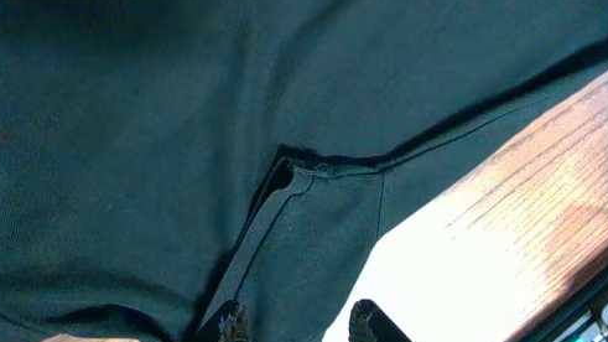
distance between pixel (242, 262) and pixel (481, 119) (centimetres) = 19.4
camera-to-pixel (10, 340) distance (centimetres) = 24.0
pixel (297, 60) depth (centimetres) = 25.5
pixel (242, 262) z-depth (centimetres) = 26.1
